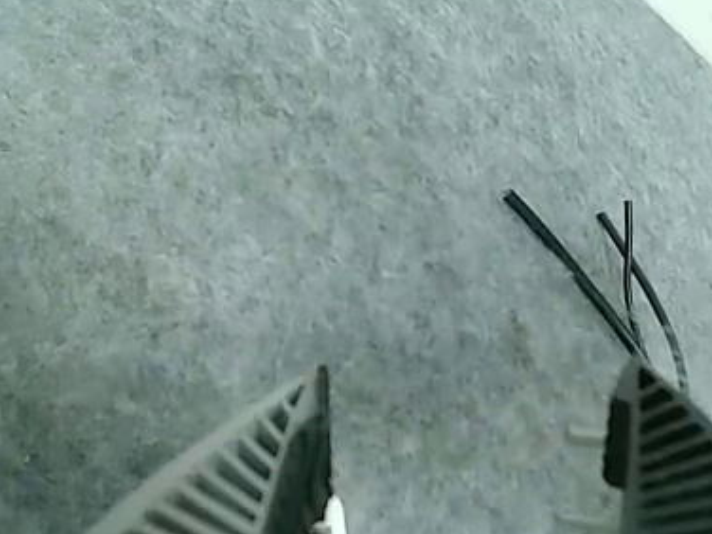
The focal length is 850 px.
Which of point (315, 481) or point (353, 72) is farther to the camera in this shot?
point (353, 72)

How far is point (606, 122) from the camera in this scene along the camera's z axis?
1.484ft

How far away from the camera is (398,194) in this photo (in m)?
0.299

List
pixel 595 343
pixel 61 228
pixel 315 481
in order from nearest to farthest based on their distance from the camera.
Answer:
pixel 315 481 → pixel 61 228 → pixel 595 343

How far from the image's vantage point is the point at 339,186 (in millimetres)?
279

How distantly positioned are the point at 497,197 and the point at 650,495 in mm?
262

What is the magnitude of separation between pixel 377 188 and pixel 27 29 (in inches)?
4.74

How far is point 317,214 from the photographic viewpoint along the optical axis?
26.7 centimetres

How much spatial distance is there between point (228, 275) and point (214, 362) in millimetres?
26

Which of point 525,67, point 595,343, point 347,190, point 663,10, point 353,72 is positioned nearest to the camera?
point 347,190

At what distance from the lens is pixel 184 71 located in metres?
0.249

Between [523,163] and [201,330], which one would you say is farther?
[523,163]

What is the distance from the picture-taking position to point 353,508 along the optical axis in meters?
0.235

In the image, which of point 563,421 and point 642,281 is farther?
point 642,281

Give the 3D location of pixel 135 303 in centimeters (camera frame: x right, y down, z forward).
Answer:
(-5.3, 0.9, 21.1)

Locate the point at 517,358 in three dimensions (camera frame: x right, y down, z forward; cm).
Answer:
(6.0, 3.4, 31.5)

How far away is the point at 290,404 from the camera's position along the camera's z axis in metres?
0.112

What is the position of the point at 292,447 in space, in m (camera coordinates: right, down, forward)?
(-0.007, 0.021, 0.102)

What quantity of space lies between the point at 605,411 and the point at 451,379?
0.095 metres

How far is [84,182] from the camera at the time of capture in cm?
21.3

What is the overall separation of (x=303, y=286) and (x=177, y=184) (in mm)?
47

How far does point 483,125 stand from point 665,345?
0.144m

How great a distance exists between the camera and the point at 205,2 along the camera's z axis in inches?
10.46
